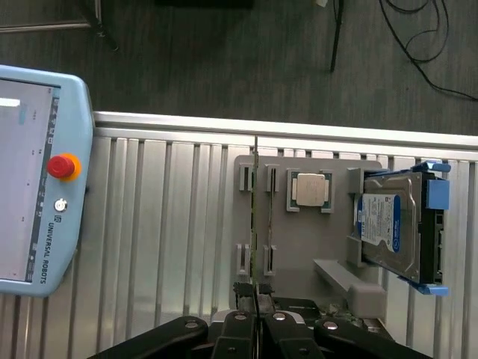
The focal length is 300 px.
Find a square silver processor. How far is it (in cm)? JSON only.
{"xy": [310, 189], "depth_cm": 39.9}
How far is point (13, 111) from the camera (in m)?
0.39
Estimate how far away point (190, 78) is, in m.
1.26
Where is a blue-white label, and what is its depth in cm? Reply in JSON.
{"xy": [388, 228], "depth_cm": 31.5}
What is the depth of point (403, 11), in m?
1.31
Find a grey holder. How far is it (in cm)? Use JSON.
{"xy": [314, 239], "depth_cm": 41.0}
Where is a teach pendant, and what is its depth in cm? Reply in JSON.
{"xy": [33, 180], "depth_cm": 38.5}
